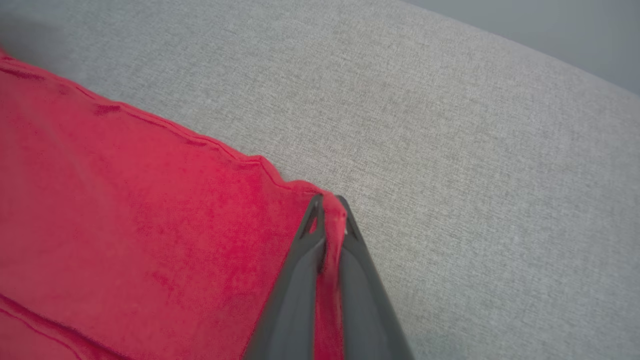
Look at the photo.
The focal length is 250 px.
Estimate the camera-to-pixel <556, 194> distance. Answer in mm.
162mm
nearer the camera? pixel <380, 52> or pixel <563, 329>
pixel <563, 329>
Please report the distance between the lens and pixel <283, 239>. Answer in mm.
143mm
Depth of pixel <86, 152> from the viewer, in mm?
155mm
